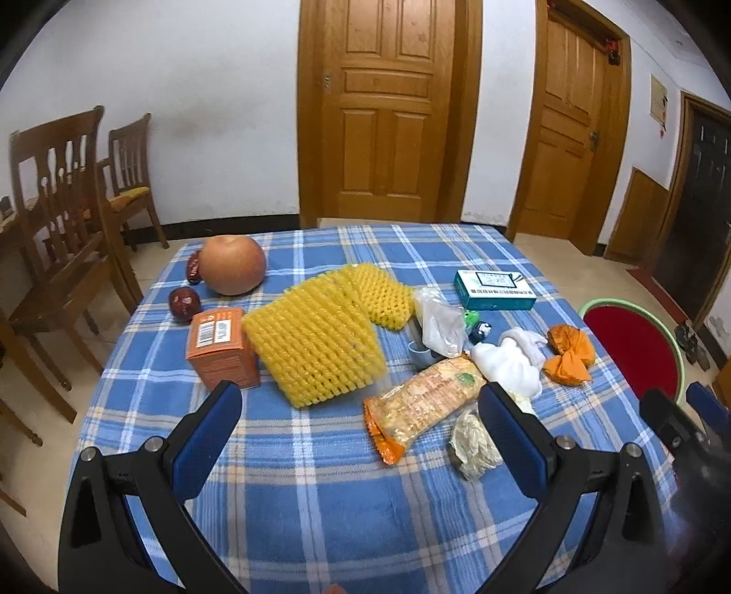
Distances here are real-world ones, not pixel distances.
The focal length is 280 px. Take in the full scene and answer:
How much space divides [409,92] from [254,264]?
5.242 feet

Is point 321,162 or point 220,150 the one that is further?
point 321,162

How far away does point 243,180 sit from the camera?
4.407 feet

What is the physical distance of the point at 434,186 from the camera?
165.6 centimetres

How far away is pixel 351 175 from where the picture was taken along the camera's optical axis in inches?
62.88

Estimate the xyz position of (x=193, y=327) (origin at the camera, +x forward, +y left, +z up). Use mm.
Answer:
(182, 125, -19)

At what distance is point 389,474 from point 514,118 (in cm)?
176.8

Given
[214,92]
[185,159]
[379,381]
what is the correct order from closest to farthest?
1. [379,381]
2. [214,92]
3. [185,159]

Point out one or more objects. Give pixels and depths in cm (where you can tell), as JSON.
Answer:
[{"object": "clear plastic bag", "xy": [438, 320]}, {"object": "snack wrapper", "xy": [420, 402], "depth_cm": 17.4}, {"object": "crumpled tissue", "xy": [473, 445], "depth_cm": 14.3}, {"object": "yellow foam net", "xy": [315, 338]}, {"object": "apple", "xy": [231, 264], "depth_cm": 26.2}, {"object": "blue plaid cloth", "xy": [320, 479], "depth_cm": 14.9}]

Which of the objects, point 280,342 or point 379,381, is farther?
point 379,381

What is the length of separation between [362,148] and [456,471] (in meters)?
1.695

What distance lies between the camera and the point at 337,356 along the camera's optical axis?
169 millimetres

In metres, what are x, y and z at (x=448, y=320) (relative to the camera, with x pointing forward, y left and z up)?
(0.205, -0.066, -0.013)

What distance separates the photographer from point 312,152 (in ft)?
4.576

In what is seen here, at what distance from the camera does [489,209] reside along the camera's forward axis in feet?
5.087

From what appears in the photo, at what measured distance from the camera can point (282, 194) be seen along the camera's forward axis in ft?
4.667

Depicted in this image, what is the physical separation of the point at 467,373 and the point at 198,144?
1.656 meters

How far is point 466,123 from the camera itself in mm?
1216
